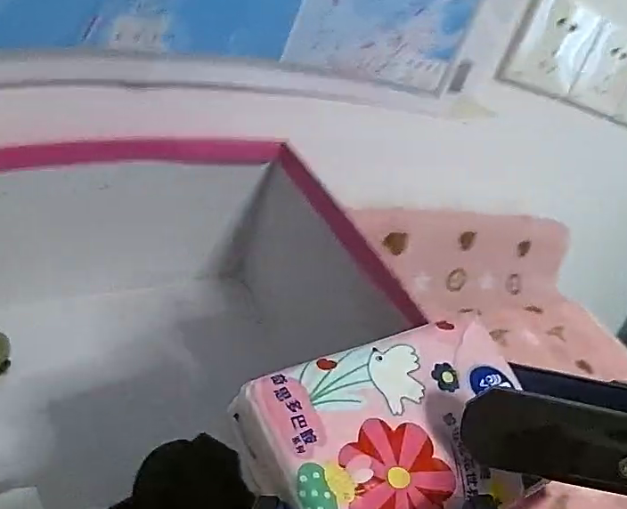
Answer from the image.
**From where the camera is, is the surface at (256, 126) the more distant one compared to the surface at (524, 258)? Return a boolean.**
false

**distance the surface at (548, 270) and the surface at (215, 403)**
approximately 36.6 centimeters

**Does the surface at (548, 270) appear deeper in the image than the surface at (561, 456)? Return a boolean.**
true

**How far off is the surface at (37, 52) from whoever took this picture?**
approximately 24.4 centimeters

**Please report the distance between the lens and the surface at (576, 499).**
approximately 28.8 centimeters

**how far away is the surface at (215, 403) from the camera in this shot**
approximately 27.6 centimeters

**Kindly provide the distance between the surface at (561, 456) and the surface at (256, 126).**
approximately 27.6 centimeters

